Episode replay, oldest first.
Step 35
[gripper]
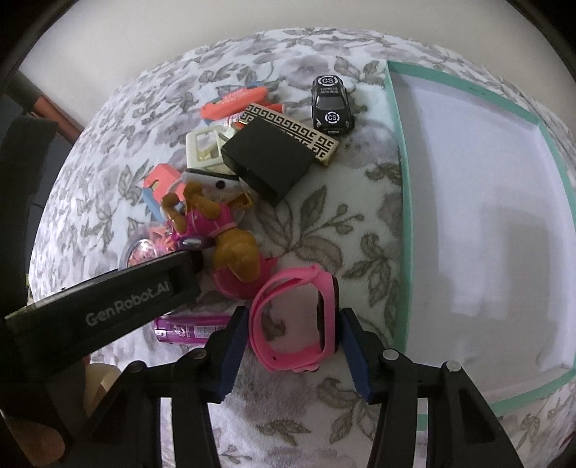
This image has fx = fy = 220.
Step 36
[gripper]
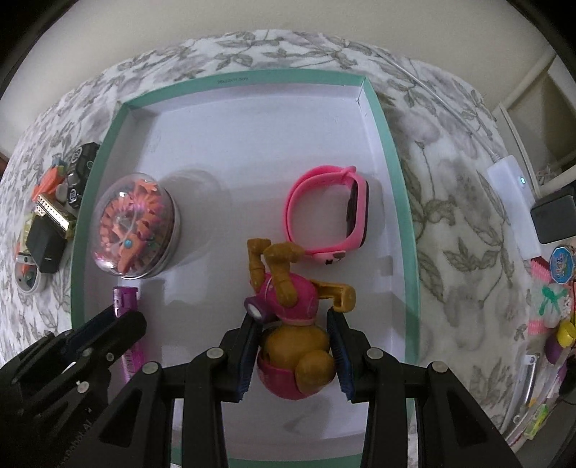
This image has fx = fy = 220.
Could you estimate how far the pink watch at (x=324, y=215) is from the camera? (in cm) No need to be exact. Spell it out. fourteen centimetres
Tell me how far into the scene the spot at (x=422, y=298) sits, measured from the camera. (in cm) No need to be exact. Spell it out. fourteen centimetres
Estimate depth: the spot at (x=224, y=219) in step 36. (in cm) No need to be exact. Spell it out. fourteen centimetres
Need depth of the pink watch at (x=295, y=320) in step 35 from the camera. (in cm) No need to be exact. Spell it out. thirteen centimetres
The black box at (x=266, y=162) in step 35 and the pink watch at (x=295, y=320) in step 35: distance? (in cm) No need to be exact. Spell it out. ten centimetres
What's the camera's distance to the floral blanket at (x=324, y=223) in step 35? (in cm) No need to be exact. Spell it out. fifteen centimetres
